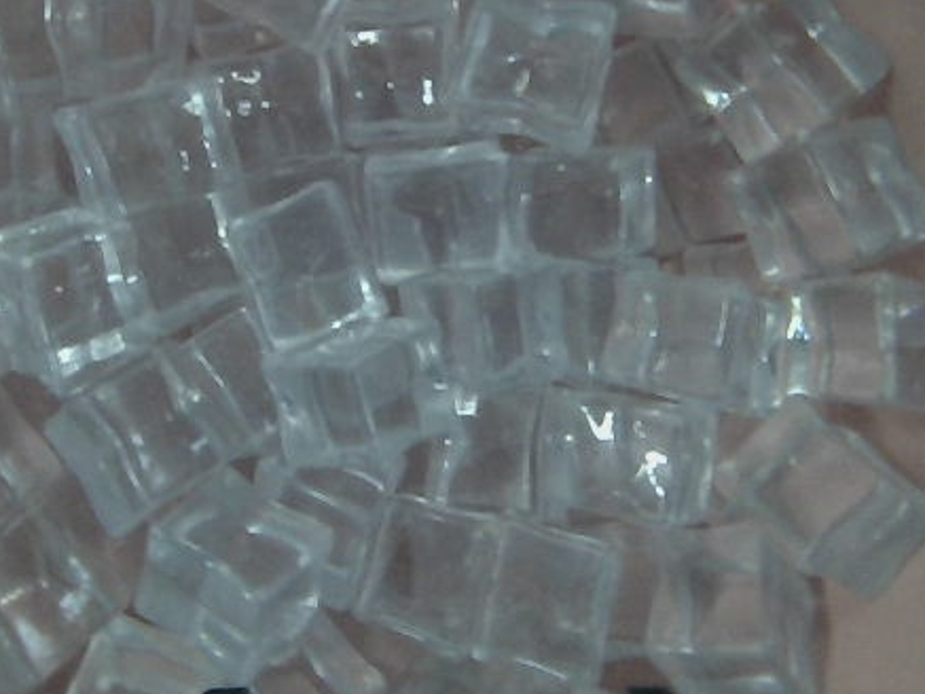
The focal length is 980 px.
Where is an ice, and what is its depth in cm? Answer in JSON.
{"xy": [559, 72], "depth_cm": 18.6}
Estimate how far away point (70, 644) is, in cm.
17.3
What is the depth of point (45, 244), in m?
0.174
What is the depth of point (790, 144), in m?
0.186
